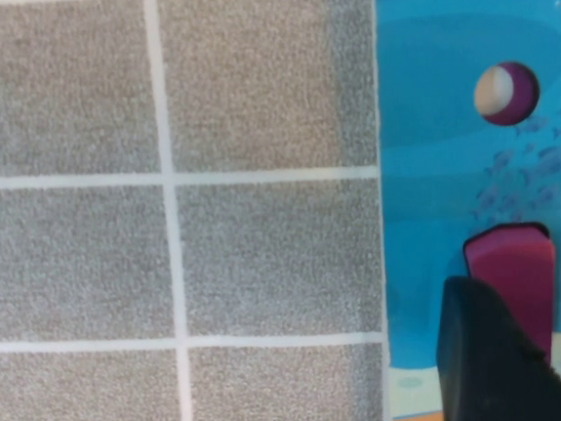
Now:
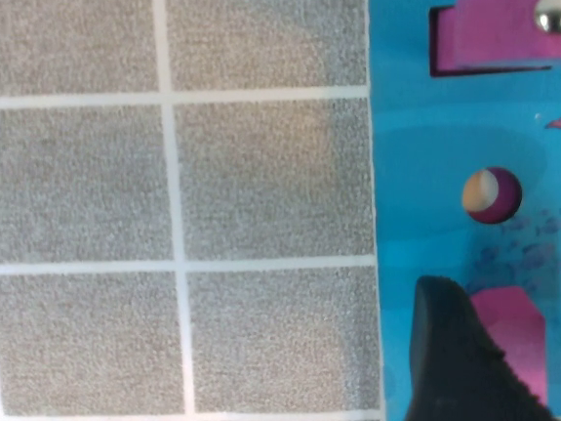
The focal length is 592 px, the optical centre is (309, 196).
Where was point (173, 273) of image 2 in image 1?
[160, 186]
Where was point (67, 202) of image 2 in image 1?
[44, 109]
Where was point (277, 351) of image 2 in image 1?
[273, 270]
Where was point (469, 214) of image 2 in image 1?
[482, 115]
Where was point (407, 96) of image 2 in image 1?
out of view
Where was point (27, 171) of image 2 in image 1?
[0, 74]
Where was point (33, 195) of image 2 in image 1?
[8, 102]
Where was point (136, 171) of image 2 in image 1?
[117, 73]
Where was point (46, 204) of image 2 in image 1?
[21, 111]
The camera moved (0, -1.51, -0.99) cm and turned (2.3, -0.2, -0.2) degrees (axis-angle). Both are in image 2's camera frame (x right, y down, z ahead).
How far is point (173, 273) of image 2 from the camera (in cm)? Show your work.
Same point in image 1: (160, 186)
Lens distortion: small
Corrected for the turn = (160, 186) rotated by (-2.3, 0.2, 0.2) degrees = (162, 209)
Shift in y = 209 - 273 = -64 px
Pixels from centre = 209 - 196 = 13 px
Depth = (focal length * move down - pixels from centre * move ahead) / shift = (592 * (-1.51) - 13 * (-0.99)) / (-64) = (-893.92 - (-12.87)) / (-64) = -881.05 / (-64) = 13.8 cm
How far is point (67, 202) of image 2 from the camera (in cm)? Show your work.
Same point in image 1: (44, 109)
Lens distortion: small
Corrected for the turn = (44, 109) rotated by (-2.3, 0.2, 0.2) degrees = (48, 132)
Shift in y = 132 - 202 = -70 px
Pixels from centre = 132 - 196 = -64 px
Depth = (focal length * move down - pixels from centre * move ahead) / shift = (592 * (-1.51) - (-64) * (-0.99)) / (-70) = (-893.92 - 63.36) / (-70) = -957.28 / (-70) = 13.7 cm
